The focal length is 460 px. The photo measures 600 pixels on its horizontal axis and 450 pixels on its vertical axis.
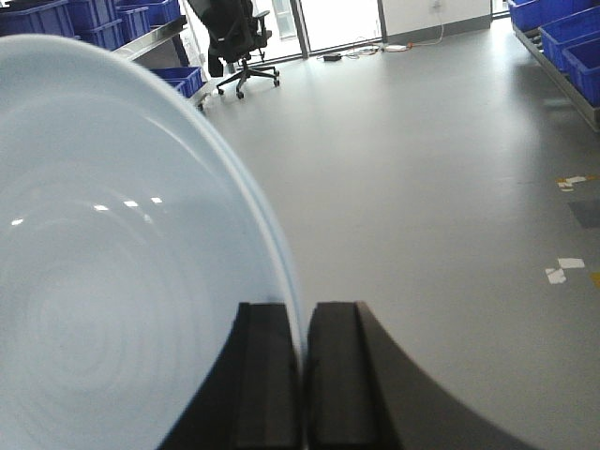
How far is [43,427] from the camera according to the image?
188 mm

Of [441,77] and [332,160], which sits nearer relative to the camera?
[332,160]

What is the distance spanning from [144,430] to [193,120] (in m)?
0.11

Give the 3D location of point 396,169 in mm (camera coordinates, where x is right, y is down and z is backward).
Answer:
(471, -195, -2261)

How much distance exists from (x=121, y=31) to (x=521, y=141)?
2.31 m

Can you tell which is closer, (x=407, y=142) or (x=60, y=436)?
(x=60, y=436)

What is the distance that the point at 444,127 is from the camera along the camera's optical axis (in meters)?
2.53

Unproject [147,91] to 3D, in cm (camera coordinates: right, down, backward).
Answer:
(-4.3, -3.4, -13.4)

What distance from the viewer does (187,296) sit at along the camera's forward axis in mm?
163

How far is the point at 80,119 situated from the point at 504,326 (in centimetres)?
136.7

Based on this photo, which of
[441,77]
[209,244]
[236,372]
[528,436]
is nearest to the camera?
[236,372]

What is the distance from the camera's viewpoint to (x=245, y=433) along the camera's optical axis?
7.3 centimetres

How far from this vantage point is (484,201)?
73.16 inches

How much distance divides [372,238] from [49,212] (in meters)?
1.69

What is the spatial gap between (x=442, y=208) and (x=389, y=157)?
574 millimetres

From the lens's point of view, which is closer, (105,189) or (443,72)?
(105,189)

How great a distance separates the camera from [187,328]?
163 millimetres

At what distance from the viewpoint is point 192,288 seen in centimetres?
16.1

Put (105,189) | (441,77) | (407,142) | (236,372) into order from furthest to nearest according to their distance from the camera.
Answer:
(441,77) → (407,142) → (105,189) → (236,372)

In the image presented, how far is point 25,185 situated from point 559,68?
2.58 meters

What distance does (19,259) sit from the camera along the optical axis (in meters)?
0.19

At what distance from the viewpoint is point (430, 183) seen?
207.2 cm

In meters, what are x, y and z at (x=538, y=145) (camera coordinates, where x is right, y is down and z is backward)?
(1.081, -0.288, -2.127)
